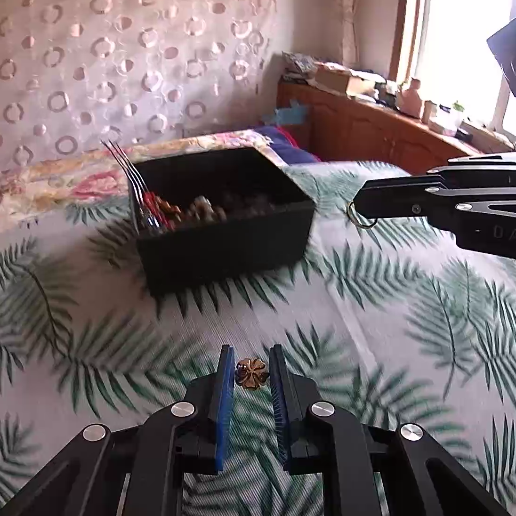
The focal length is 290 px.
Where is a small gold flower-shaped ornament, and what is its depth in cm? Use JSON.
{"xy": [251, 374], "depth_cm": 12.0}
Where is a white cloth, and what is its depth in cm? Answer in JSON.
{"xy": [347, 319], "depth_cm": 20.1}
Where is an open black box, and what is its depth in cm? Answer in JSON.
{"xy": [225, 239], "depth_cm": 19.0}
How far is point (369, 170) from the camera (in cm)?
40.6
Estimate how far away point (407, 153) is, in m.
1.196
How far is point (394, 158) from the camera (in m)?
1.278
